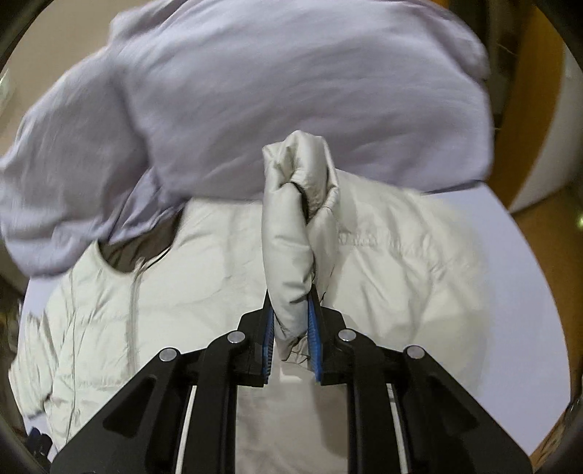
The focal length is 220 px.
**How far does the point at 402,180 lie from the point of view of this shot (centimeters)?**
25.9 cm

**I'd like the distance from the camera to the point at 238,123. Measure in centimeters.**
20.1 cm

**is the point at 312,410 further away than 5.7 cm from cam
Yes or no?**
yes

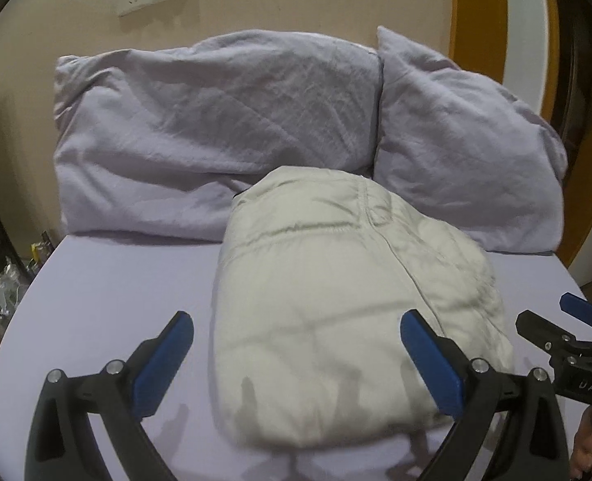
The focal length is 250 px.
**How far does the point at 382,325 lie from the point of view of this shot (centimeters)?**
14.4 cm

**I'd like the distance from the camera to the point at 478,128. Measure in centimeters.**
28.7 cm

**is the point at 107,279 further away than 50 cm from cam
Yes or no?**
no

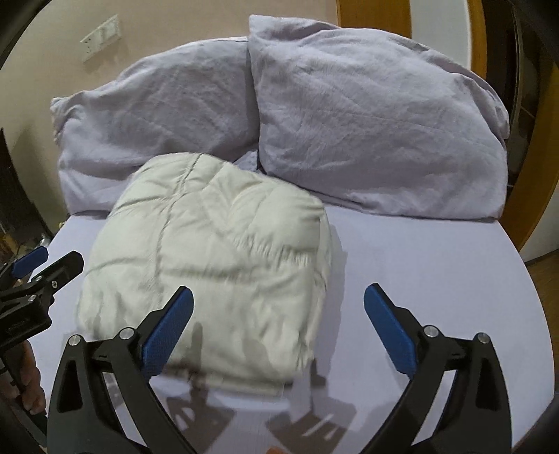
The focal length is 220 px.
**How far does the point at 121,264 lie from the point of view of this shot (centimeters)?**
15.5 cm

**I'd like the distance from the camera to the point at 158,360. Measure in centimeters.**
6.7 cm

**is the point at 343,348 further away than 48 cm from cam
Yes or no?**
no

